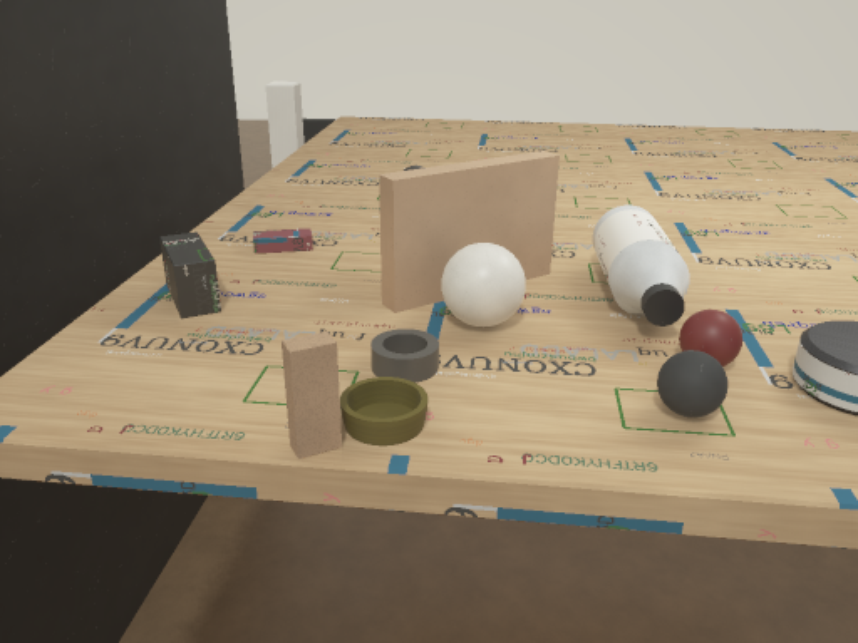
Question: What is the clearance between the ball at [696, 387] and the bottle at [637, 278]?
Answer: 7.6 centimetres

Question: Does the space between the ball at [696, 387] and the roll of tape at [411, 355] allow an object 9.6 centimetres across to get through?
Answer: yes

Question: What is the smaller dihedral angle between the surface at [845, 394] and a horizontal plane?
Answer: 90°

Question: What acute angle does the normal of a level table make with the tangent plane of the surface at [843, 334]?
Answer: 90°

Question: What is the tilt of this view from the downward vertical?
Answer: 65°

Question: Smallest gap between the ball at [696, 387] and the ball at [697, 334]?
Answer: 3.1 centimetres

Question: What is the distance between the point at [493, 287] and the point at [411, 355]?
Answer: 9.1 centimetres

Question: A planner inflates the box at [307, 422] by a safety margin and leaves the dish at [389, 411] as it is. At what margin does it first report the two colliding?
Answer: 0.6 centimetres

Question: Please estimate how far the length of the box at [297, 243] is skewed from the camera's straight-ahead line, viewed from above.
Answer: 79°

